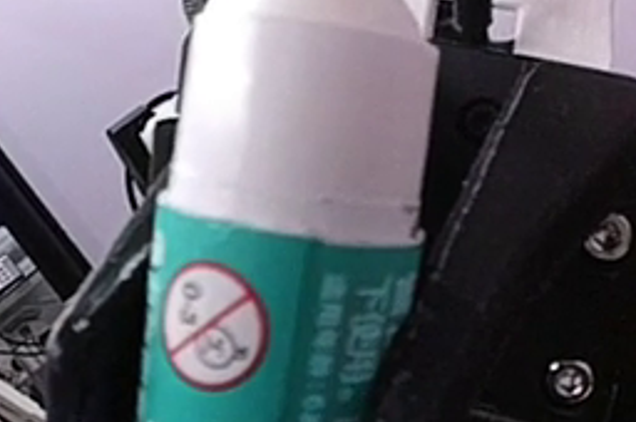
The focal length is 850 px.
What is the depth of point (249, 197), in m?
0.065
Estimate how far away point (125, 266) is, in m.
0.079
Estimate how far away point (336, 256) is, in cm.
6.6
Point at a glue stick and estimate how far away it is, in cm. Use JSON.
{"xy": [286, 244], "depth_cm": 6.5}
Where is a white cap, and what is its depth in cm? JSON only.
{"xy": [309, 65], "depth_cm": 6.4}
